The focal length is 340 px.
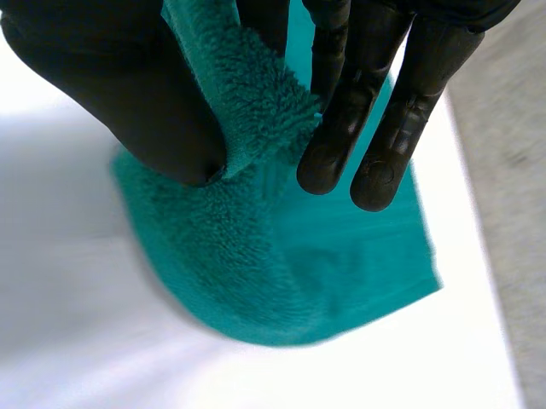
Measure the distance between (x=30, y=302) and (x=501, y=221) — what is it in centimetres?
60.0

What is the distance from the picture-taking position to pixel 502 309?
52.4 cm

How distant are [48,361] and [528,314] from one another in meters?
0.612

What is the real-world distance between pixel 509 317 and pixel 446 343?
23.3cm

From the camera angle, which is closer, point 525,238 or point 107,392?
point 107,392

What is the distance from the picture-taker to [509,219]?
0.512 m

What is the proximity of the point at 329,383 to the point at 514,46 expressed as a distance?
553 mm

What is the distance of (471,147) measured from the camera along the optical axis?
546mm

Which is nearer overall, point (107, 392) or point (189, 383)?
point (107, 392)

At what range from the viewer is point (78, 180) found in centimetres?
15.2

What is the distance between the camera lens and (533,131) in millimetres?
486

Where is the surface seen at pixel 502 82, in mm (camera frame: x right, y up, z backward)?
(358, 184, -511)

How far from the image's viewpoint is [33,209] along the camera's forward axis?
139 millimetres

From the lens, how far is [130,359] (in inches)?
5.97

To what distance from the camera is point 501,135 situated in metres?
0.516

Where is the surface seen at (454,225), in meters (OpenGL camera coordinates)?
(0.254, -0.033, -0.461)

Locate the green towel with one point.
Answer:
[282,273]
